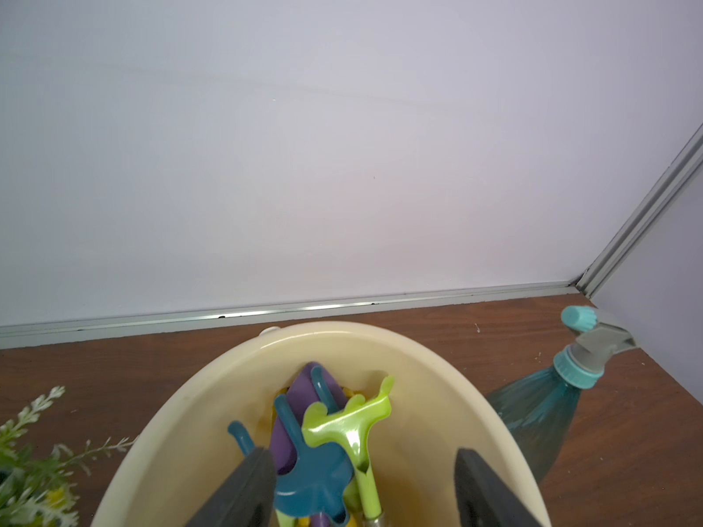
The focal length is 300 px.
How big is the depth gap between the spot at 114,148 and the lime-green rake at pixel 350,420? 0.121 m
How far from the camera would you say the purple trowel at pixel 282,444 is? 0.203 m
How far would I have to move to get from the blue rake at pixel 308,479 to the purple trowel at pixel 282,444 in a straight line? 0.029 m
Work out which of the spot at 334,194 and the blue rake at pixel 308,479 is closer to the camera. the blue rake at pixel 308,479
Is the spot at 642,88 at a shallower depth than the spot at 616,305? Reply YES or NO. YES
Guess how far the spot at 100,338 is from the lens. 0.397 m
